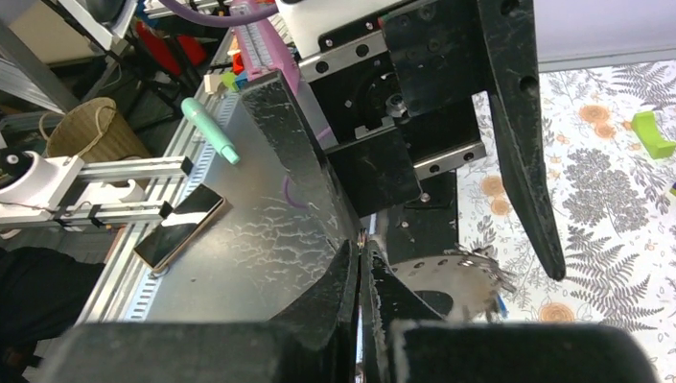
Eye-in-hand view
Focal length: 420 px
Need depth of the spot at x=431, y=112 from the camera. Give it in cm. Around 21.2 cm
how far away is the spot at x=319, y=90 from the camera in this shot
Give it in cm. Around 19.6 cm
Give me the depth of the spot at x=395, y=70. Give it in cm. Around 18.7 cm
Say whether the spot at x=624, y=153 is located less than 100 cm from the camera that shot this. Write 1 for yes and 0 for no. 1
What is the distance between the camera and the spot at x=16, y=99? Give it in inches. Around 89.0 in
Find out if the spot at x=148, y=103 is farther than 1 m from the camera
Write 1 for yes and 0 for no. 1
